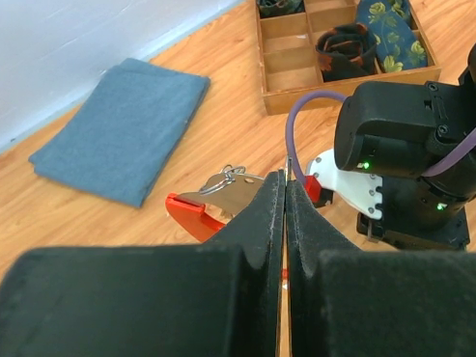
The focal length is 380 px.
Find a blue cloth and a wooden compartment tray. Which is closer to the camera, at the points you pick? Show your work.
Blue cloth: at (110, 153), depth ≈ 56.3 cm
Wooden compartment tray: at (286, 38), depth ≈ 67.5 cm
Compare the depths: 56.3 < 67.5
Closer to the camera: blue cloth
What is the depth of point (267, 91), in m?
0.58
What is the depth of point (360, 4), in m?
0.60
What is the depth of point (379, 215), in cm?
33.8
